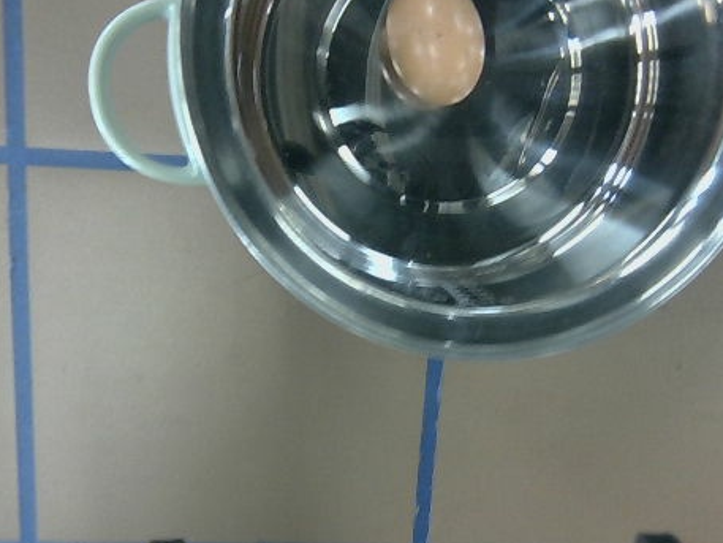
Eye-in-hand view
- Compared to the spot at x=665, y=262, how much farther from the lens is the spot at x=429, y=377? Answer in centimeters.
= 12.4
- Which is farther out, the spot at x=105, y=440 or the spot at x=510, y=64?
= spot at x=105, y=440
- Please give distance of the spot at x=429, y=377 from the spot at x=310, y=151. Answer in centimeters.
= 15.7
- So how far away from us is the spot at x=310, y=151 in this picture? Answer in centimeters.
= 35.6
